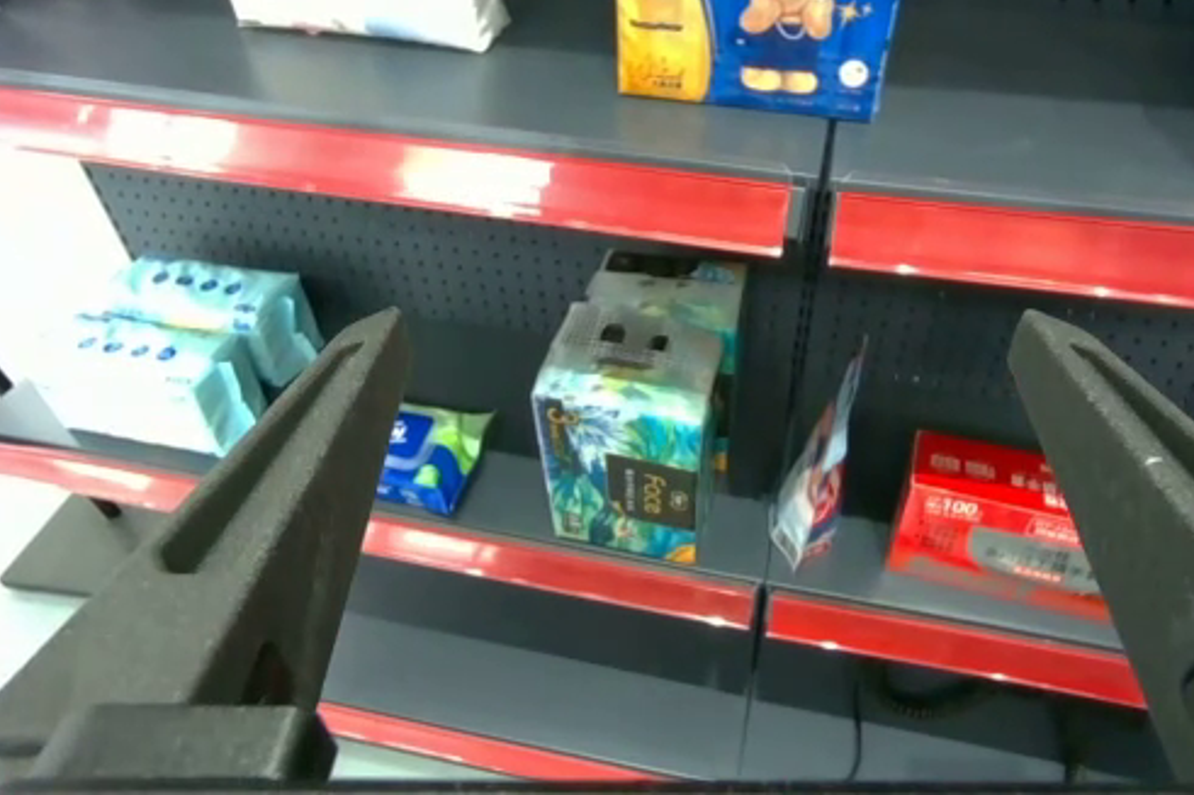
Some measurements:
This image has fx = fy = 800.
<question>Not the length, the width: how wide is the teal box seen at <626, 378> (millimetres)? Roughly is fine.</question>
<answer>Around 138 mm across.</answer>
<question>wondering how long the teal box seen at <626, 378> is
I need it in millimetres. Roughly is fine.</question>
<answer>About 212 mm.</answer>
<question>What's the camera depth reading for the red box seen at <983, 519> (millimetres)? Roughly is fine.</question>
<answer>It's roughly 643 mm from the lens.</answer>
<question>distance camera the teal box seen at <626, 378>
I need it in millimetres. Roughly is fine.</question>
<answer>615 mm, roughly.</answer>
